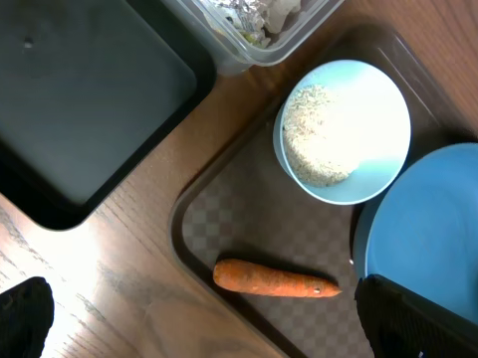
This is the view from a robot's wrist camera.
Would a gripper starting at the left edge of the image have less or more risk of hitting the small light blue bowl @ (366, 92) than one at the right edge?
less
With col = 1 - int(2 * x / width), which index would the small light blue bowl @ (366, 92) get, column 1 or column 0?
column 0
